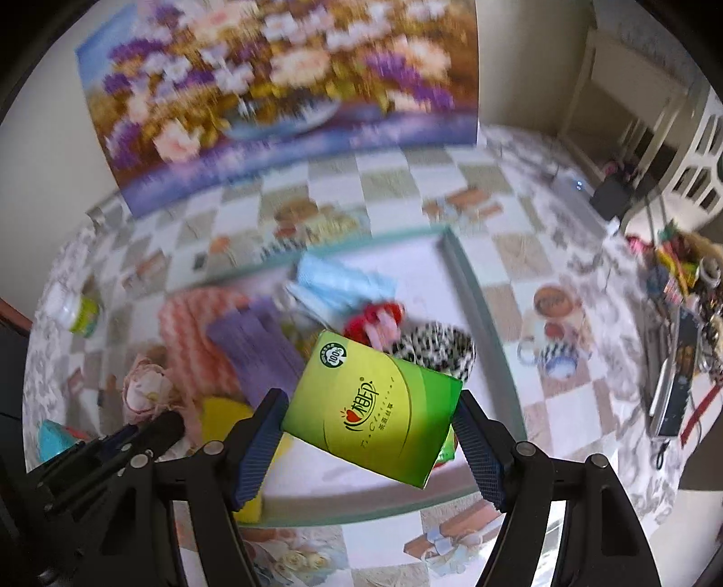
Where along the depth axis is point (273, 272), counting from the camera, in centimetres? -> ~26.3 centimetres
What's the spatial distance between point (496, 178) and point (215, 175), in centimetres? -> ~40.6 centimetres
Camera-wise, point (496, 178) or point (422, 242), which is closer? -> point (422, 242)
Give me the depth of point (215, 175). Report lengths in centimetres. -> ~33.4 centimetres
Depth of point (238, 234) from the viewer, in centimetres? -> ~30.4 centimetres
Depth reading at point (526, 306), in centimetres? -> ~24.8 centimetres
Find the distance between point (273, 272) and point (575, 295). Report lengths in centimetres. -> ~32.8 centimetres
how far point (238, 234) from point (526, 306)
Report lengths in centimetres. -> ~33.6 centimetres
